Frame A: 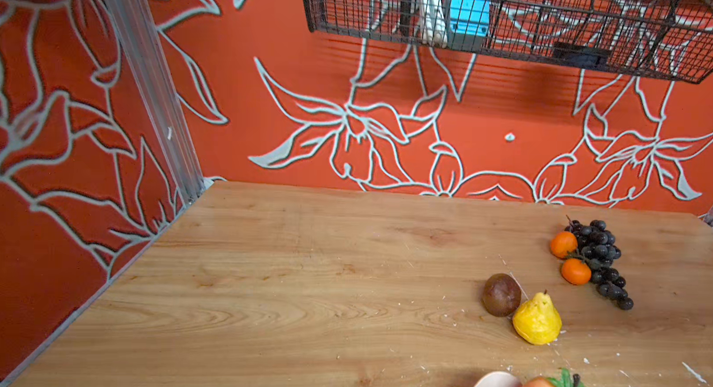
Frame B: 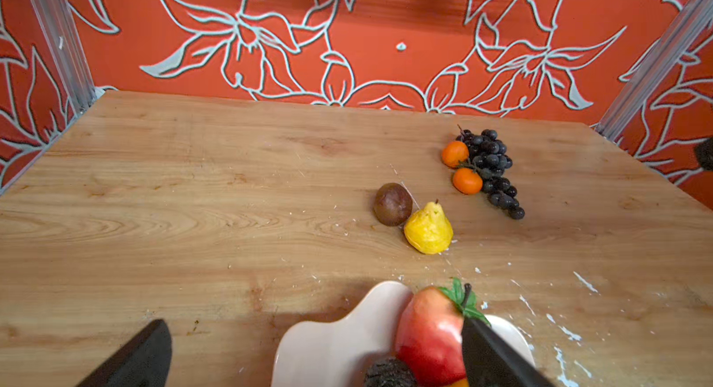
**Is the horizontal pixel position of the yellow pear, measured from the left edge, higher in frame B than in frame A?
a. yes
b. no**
b

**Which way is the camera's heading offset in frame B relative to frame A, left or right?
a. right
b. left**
a

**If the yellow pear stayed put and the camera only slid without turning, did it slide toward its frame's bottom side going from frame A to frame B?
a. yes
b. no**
a

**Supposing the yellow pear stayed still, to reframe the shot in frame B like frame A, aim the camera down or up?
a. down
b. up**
b

